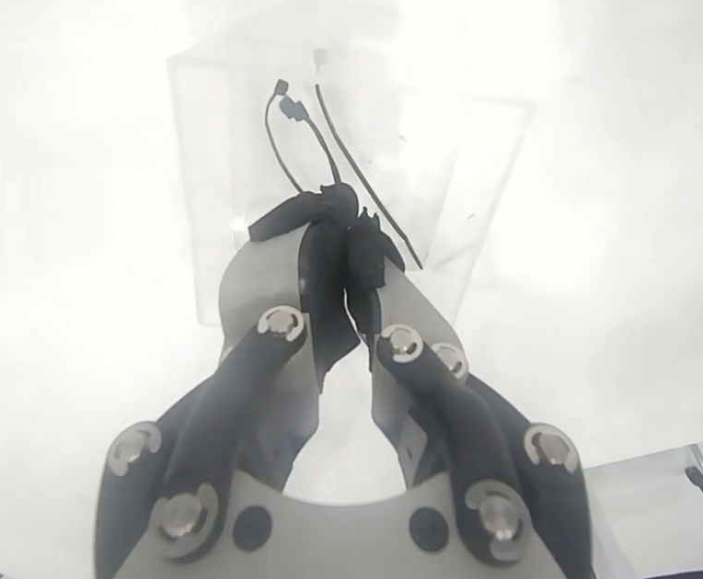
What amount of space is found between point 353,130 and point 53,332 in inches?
7.53

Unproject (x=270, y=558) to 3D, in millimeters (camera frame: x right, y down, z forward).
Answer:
(-12, 39, 67)

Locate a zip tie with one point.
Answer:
(280,85)

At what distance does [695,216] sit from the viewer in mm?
171

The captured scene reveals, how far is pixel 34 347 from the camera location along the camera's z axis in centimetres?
22.6

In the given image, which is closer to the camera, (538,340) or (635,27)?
(635,27)

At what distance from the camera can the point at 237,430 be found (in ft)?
0.258

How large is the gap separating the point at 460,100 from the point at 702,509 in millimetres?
2438

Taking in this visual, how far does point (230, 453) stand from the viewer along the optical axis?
0.076 metres

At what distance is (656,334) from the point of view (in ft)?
0.708

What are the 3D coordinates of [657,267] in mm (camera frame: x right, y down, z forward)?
(139, -12, 188)

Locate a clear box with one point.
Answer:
(210, 188)

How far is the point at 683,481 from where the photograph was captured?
172.5cm

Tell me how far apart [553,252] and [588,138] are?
0.052 metres

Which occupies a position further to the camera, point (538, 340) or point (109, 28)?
point (538, 340)

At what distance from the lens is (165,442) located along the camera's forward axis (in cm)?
8.1

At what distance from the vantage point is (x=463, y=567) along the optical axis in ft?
0.219

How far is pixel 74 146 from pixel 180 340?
4.28 inches

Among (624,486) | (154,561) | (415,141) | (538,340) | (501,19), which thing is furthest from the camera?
(624,486)
